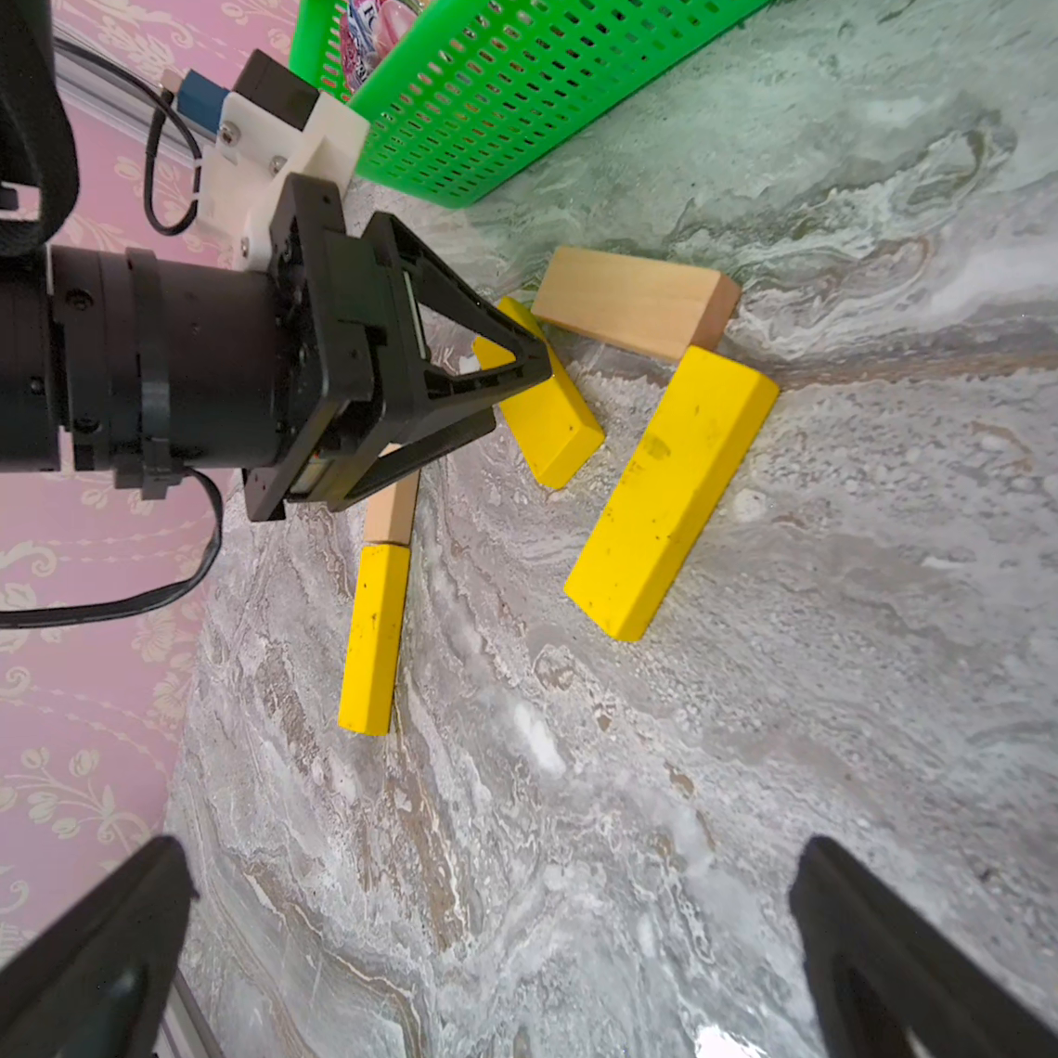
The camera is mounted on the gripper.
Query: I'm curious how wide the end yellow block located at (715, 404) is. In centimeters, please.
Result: Looks like 3.1 centimeters.
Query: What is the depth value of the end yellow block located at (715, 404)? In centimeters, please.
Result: About 19.4 centimeters from the camera.
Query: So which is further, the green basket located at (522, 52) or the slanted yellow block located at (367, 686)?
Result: The slanted yellow block lies farther out.
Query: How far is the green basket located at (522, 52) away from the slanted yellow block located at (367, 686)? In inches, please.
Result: Just about 10.6 inches.
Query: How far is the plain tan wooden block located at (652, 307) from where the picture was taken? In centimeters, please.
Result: Somewhere near 22.2 centimeters.
